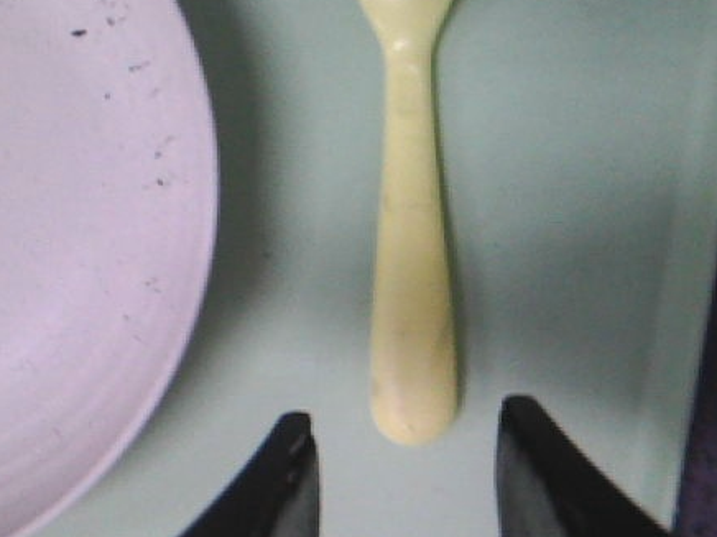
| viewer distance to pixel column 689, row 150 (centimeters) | 19.9 |
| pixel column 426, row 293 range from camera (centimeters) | 20.4 |
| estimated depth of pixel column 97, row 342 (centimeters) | 21.2 |
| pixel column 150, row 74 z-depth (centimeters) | 20.6 |
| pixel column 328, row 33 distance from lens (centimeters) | 21.0 |
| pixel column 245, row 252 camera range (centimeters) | 21.4 |
